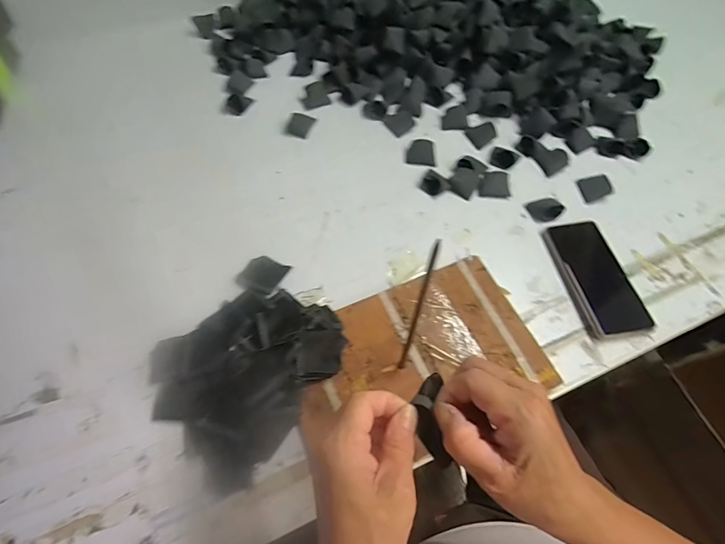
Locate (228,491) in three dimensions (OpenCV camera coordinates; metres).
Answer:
(-0.126, 0.207, 0.381)

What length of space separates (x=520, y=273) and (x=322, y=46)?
0.52 m

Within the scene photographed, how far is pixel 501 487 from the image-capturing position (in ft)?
0.75

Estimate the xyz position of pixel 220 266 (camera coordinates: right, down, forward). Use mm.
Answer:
(-176, -7, 501)

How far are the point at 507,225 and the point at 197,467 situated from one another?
18.50 inches

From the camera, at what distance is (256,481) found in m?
0.39

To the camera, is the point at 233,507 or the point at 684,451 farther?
the point at 684,451

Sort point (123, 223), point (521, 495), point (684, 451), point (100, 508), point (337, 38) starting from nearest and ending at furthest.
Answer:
point (521, 495)
point (100, 508)
point (123, 223)
point (337, 38)
point (684, 451)

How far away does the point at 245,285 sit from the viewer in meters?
0.48

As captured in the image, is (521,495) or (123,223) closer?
(521,495)

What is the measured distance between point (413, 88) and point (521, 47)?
190mm

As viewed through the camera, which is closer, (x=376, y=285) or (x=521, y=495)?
(x=521, y=495)

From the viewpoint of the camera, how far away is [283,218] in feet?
1.78

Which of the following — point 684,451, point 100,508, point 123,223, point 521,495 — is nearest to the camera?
point 521,495

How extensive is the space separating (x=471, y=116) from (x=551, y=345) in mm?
394

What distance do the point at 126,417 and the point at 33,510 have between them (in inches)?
3.96

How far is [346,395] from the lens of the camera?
1.389ft

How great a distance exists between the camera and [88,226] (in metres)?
0.53

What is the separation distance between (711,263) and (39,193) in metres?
0.90

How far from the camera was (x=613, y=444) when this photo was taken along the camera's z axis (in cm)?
99.6

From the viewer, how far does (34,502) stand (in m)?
0.37

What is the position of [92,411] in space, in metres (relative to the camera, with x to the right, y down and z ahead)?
(-0.274, 0.142, 0.411)

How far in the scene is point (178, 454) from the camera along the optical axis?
0.40 metres
